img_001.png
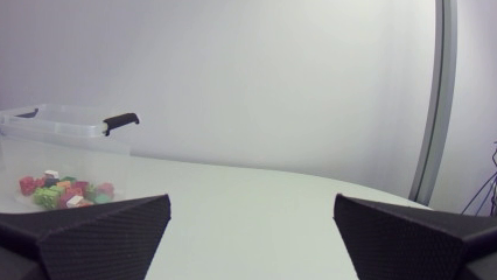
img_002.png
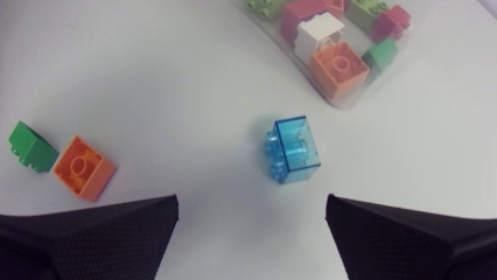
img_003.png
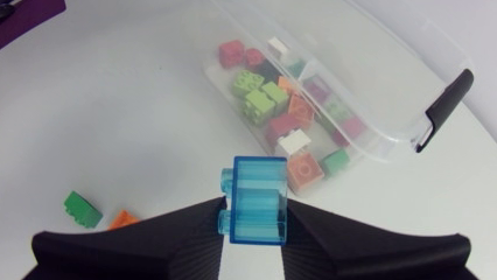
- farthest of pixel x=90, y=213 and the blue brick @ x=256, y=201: pixel x=90, y=213
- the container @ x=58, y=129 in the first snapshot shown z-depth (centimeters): 31
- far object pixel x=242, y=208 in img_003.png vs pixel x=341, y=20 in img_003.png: pixel x=341, y=20 in img_003.png
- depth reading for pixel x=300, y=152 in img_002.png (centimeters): 14
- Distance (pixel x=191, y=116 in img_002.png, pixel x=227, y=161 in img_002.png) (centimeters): 4
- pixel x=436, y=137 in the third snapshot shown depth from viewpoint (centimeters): 36
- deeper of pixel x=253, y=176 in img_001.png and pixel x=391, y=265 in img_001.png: pixel x=253, y=176 in img_001.png
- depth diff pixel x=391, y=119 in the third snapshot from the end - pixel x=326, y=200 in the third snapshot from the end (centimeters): 20
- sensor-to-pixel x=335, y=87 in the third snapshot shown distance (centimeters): 13
